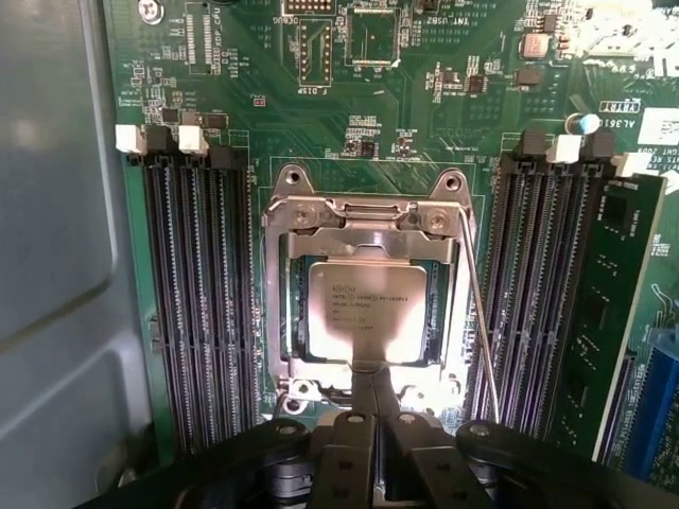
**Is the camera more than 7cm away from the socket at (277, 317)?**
Yes

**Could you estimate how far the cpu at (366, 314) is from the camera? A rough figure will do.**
15cm

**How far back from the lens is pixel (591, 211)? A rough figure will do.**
14cm

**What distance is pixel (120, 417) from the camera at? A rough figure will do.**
17cm

